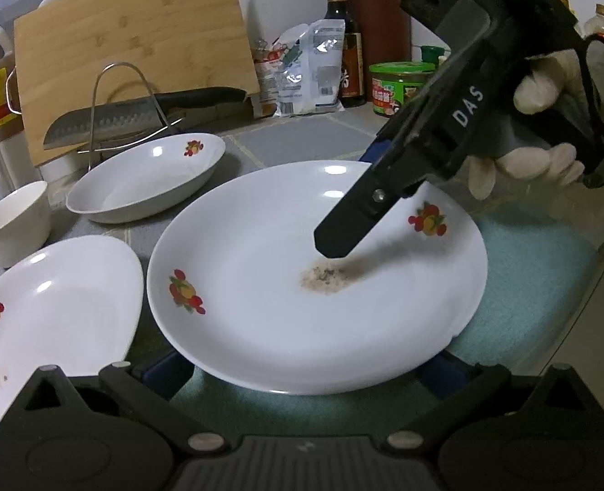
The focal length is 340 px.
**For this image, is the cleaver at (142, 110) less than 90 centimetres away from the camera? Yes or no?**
yes

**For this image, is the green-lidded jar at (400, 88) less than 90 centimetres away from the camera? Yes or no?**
yes

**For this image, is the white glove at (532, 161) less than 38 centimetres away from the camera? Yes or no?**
yes

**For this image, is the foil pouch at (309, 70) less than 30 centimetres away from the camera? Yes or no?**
no

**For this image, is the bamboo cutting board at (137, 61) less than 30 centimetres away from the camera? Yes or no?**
no

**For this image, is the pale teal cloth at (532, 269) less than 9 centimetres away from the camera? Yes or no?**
no

